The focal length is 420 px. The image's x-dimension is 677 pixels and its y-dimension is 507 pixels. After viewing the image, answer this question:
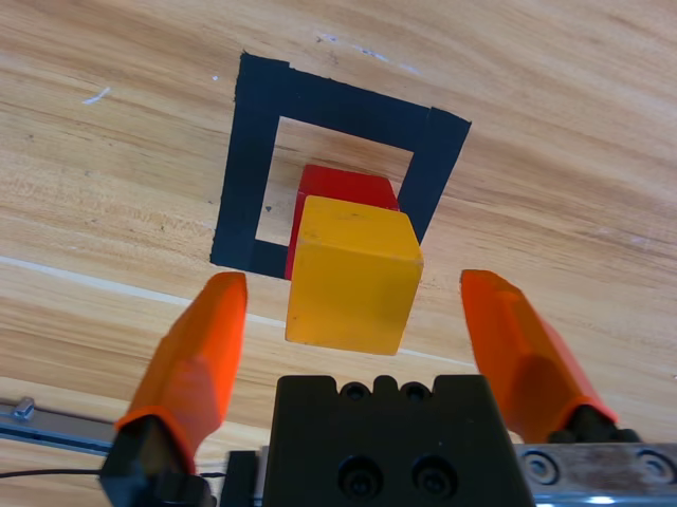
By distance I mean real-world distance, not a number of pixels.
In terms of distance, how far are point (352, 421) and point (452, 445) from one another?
0.056ft

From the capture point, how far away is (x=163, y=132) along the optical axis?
0.186 m

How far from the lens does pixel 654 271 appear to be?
0.719 ft

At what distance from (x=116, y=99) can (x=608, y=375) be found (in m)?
0.310

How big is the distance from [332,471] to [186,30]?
0.174m

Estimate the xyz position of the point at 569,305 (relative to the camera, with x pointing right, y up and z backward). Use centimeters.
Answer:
(12.9, -2.4, -23.0)

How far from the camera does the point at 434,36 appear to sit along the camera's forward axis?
167 mm

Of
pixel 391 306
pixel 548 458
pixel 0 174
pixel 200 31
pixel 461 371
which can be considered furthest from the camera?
pixel 461 371

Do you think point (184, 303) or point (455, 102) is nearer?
point (455, 102)

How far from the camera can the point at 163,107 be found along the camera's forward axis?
18.1 centimetres

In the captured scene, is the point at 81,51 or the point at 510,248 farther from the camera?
the point at 510,248

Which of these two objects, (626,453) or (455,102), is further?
(455,102)

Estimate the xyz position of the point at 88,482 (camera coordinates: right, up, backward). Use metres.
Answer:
(-0.190, -0.167, -0.311)

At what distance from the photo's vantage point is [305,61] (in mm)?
172

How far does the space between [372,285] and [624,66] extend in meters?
0.147

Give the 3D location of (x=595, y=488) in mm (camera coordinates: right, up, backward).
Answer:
(45, -40, -72)

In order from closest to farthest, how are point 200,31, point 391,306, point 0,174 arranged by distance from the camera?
point 391,306
point 200,31
point 0,174

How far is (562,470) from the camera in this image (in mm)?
74

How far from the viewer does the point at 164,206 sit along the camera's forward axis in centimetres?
20.4

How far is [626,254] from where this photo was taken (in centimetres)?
21.4

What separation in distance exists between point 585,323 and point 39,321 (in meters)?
0.315

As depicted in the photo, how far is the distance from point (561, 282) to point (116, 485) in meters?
0.221

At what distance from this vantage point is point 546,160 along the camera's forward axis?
19.1 cm
